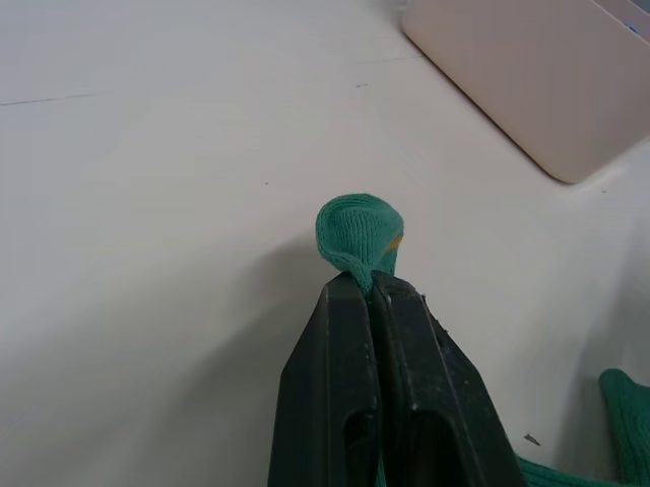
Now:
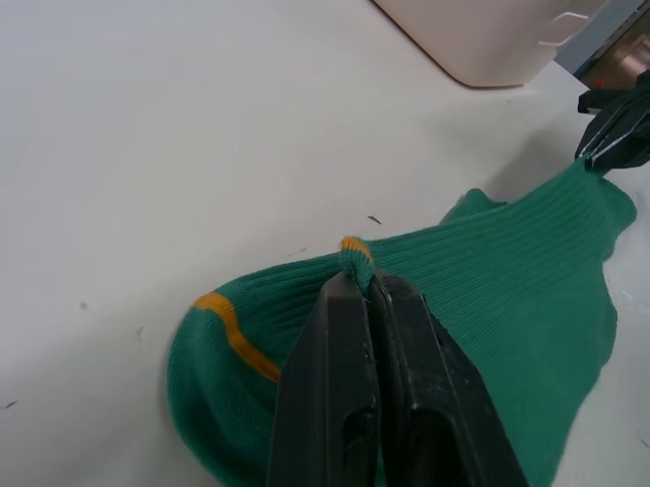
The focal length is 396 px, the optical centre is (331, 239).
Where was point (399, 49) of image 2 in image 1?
[483, 135]
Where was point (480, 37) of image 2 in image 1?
[584, 130]
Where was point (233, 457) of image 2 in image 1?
moved
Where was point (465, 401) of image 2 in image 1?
on the gripper
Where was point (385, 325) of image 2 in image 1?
on the gripper
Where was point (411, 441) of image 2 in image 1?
on the gripper
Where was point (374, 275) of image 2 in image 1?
on the gripper
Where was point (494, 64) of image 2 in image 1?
[595, 158]
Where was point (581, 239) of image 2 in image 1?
out of view
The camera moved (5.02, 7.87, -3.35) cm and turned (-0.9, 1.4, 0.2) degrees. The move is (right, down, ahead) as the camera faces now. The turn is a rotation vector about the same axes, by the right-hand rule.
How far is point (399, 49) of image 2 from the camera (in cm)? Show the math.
In image 1: (483, 135)
Lens distortion: small
With the camera's turn undone = (483, 135) rotated by (0.9, -1.4, -0.2) degrees = (472, 129)
Parallax in y = 129 - 49 = 80 px
Pixels from centre = 129 - 239 = -110 px
Depth = (focal length × move down - pixels from centre × move ahead) / parallax = (396 × 7.87 - (-110) × (-3.35)) / 80 = (3116.52 - 368.5) / 80 = 2748.02 / 80 = 34.4 cm
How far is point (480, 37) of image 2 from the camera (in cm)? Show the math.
In image 1: (584, 130)
Lens distortion: small
With the camera's turn undone = (584, 130) rotated by (0.9, -1.4, -0.2) degrees = (571, 124)
Parallax in x = 571 - 480 = 91 px
Pixels from centre = 571 - 331 = 240 px
Depth = (focal length × move right - pixels from centre × move ahead) / parallax = (396 × 5.02 - 240 × (-3.35)) / 91 = (1987.92 - (-804)) / 91 = 2791.92 / 91 = 30.7 cm
